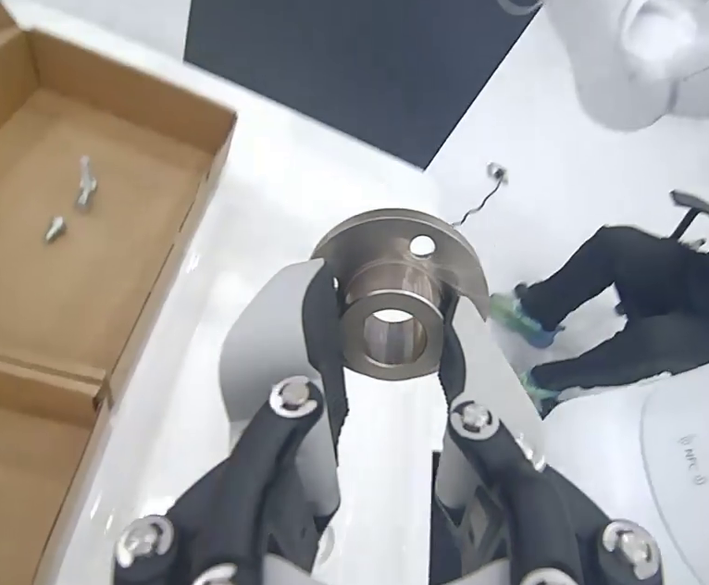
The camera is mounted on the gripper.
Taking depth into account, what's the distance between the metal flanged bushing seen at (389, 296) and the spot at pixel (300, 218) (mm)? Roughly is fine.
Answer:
433 mm
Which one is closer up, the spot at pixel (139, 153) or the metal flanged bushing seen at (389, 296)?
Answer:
the metal flanged bushing seen at (389, 296)
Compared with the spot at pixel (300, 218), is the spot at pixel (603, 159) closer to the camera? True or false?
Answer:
false
